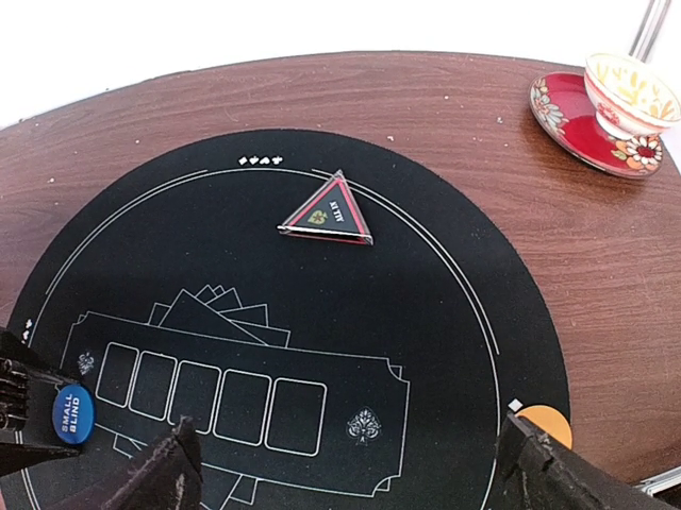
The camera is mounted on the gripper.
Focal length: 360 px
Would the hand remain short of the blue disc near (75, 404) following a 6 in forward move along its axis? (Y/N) N
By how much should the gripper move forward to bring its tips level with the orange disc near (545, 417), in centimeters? That'd be 6.5 cm.
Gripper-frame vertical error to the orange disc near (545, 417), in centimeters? It's 7.9 cm down.
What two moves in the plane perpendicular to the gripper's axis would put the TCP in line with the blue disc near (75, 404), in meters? Move the gripper 0.211 m to the left and 0.104 m down.
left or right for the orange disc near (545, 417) Confirmed: right.
